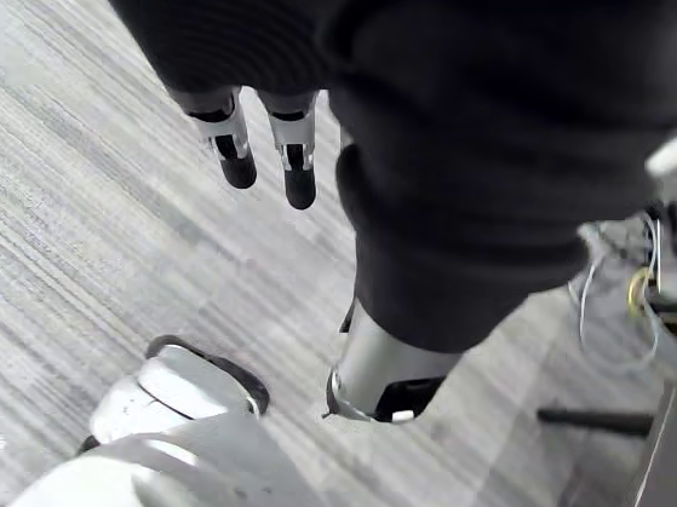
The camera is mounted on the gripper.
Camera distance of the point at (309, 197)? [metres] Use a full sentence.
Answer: The point at (309, 197) lies at roughly 0.215 m from the camera.
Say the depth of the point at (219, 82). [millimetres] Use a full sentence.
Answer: The distance from the camera to the point at (219, 82) is 88 mm.
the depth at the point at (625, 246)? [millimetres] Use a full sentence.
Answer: The distance between the lens and the point at (625, 246) is 862 mm.
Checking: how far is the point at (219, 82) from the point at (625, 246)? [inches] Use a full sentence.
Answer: The real-world distance between the point at (219, 82) and the point at (625, 246) is approximately 41.3 in.
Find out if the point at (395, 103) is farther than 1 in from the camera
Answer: Yes.
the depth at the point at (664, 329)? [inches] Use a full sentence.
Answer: The point at (664, 329) appears at a camera distance of 32.6 in.
